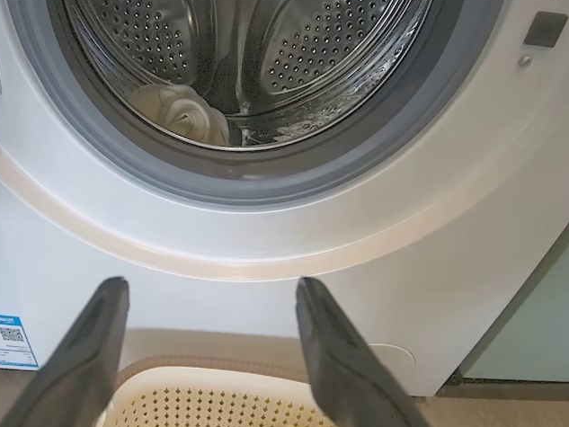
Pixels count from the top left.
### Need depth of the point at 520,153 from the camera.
about 37 cm

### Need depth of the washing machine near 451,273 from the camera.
about 45 cm

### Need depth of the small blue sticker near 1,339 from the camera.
about 48 cm

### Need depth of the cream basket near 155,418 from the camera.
about 47 cm

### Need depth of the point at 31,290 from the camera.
about 43 cm

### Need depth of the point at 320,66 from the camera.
about 38 cm

